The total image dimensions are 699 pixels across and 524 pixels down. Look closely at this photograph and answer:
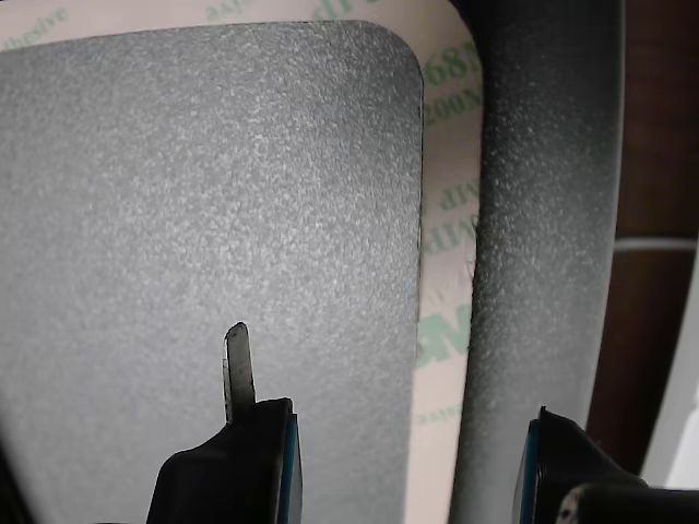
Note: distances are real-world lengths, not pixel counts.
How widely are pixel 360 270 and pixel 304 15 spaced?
71mm

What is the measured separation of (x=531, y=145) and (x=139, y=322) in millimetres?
109

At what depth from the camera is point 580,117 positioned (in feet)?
0.504

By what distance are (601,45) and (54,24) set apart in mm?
119

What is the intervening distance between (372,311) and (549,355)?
0.047 m

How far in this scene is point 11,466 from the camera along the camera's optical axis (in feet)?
0.754

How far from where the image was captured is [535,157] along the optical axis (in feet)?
0.526

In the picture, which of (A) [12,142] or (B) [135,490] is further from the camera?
(B) [135,490]

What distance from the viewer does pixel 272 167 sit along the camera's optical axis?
167mm

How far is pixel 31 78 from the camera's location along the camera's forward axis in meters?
0.158

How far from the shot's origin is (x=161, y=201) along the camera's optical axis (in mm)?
173

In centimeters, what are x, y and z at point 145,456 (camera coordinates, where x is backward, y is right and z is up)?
(-22.0, -6.7, -5.5)

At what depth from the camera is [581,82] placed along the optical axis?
14.9cm

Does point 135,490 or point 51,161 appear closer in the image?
point 51,161

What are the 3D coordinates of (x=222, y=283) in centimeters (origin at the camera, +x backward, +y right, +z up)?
(-18.4, -3.4, -0.1)

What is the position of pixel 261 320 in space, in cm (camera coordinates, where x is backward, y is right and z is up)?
(-18.9, -2.5, -1.0)

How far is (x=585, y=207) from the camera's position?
16.5 centimetres

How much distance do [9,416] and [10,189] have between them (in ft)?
0.279

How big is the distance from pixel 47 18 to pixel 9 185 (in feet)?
0.164

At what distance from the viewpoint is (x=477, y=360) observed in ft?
0.622

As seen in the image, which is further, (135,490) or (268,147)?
(135,490)
